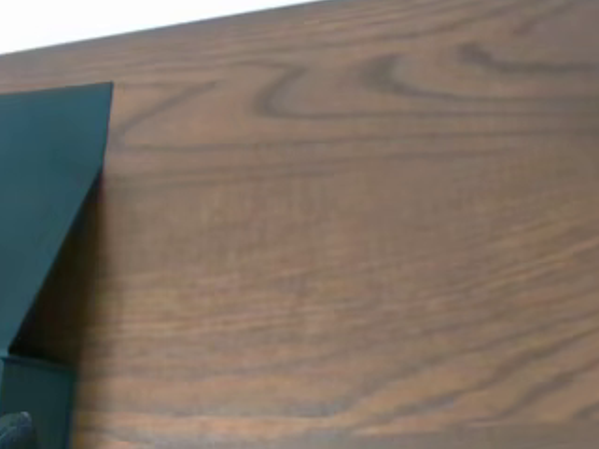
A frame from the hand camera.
The scene depth at the spot at pixel (x=13, y=73) is 559 mm.
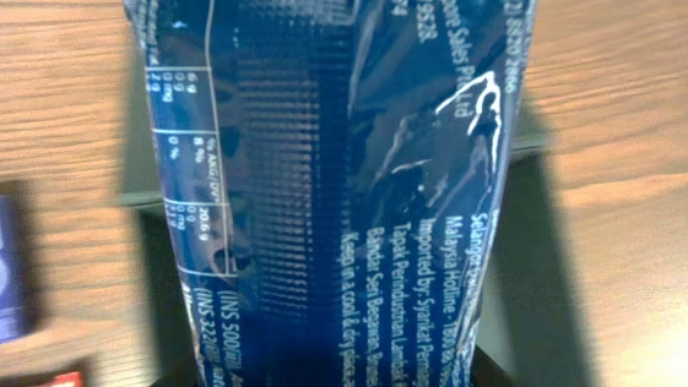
The scene depth at the spot at pixel (x=626, y=180) is 293 mm.
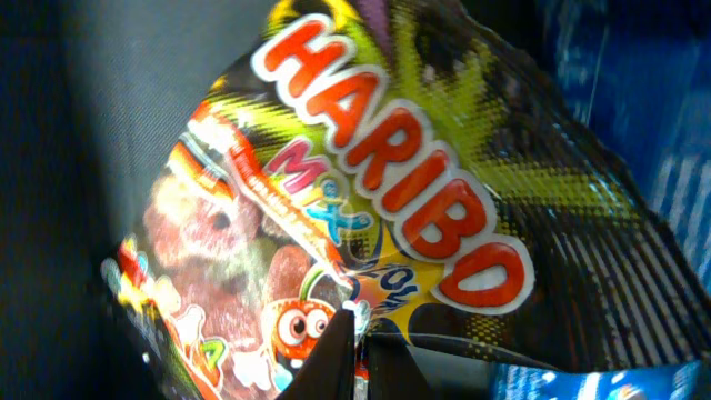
The scene depth at the spot at pixel (x=643, y=173) is 99 mm.
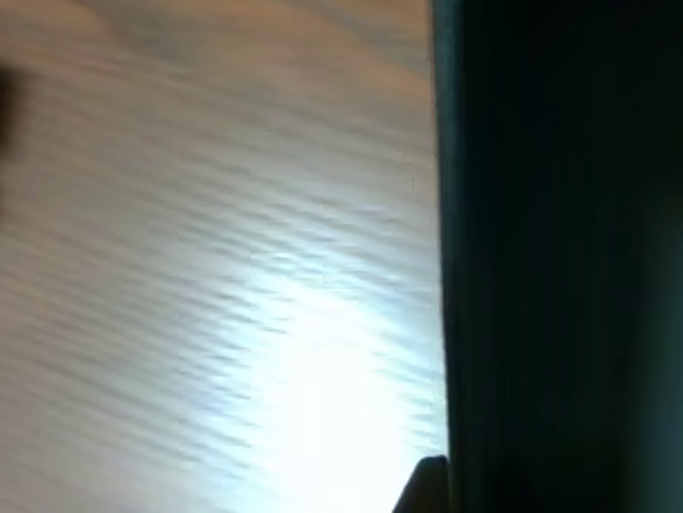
The scene depth at the spot at pixel (x=287, y=45) is 148 mm.
